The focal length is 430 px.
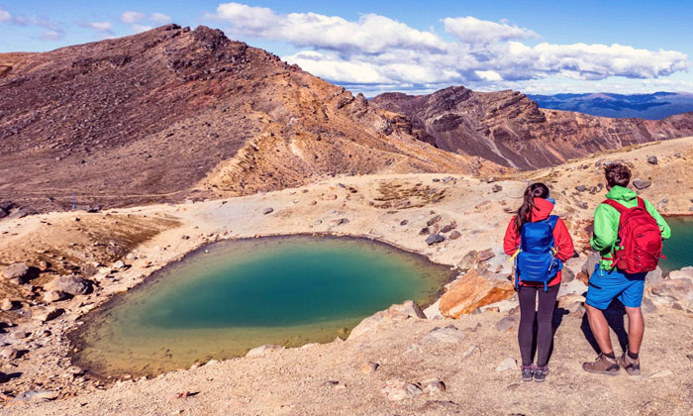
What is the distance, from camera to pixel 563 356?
8.62 meters

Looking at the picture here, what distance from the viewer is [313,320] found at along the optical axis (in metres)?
18.2

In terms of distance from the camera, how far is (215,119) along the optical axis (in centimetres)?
6581

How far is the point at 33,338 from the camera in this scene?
1695 centimetres

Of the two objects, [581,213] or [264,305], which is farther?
[581,213]

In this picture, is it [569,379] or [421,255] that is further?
[421,255]

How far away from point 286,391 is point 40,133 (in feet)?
240

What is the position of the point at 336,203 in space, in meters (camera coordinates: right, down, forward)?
(-0.86, -0.37, 35.25)

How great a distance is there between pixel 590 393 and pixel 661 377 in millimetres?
1356

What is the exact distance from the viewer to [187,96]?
244 feet

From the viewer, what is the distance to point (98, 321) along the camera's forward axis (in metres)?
19.0

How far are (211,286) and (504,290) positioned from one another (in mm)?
15139

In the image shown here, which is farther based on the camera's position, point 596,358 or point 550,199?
point 596,358

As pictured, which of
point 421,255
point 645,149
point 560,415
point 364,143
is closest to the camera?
point 560,415

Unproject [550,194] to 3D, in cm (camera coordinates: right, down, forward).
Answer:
(1443, -94, 3023)

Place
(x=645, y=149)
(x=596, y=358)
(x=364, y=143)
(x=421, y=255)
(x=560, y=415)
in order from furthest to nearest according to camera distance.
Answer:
1. (x=364, y=143)
2. (x=645, y=149)
3. (x=421, y=255)
4. (x=596, y=358)
5. (x=560, y=415)

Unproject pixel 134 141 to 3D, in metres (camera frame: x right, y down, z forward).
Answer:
(-31.00, -9.76, 62.53)

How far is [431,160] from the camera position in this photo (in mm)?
71750

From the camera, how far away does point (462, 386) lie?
27.2 ft

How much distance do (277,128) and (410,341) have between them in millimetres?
55115

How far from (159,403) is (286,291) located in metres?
12.2

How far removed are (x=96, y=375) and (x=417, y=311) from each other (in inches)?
437

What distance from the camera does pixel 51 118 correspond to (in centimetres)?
6850
